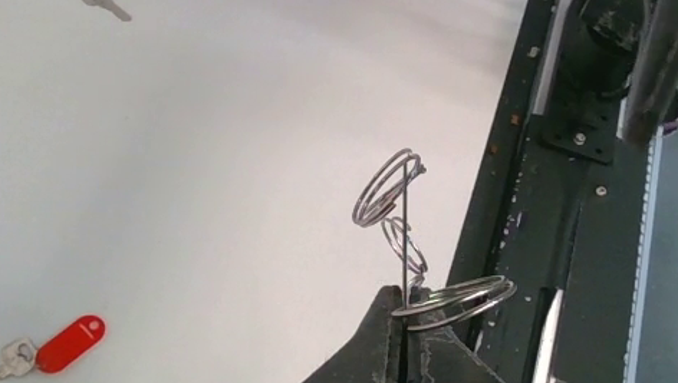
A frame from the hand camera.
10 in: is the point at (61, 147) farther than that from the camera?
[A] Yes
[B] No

A

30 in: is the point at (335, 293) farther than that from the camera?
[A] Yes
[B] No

B

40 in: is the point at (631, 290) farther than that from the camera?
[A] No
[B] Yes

A

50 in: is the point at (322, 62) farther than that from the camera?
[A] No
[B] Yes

A

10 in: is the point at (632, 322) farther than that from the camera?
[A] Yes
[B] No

A

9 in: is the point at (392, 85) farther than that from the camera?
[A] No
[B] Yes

B

